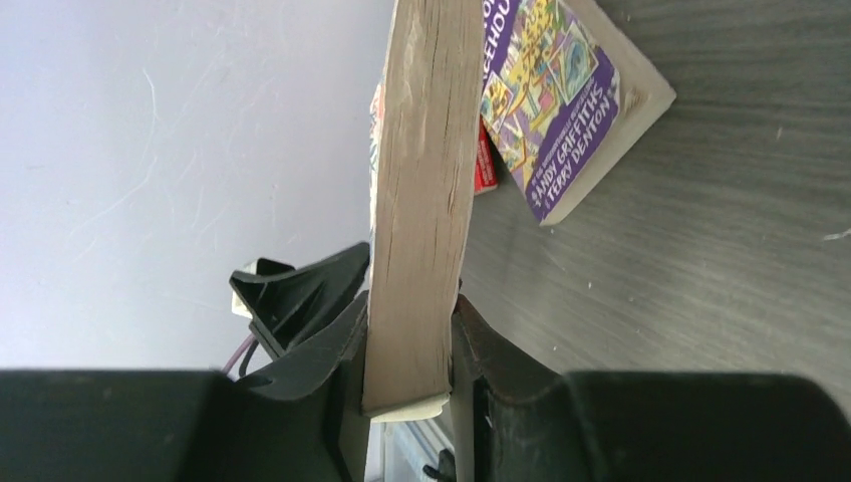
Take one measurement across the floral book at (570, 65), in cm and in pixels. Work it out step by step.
Real size: about 13.0 cm
Edges: (492, 139), (613, 26)
Size in pixels = sqrt((613 - 492)^2 + (139 - 26)^2) = 166 px
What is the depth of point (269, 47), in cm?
52.1
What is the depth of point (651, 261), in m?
0.286
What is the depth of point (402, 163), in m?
0.133
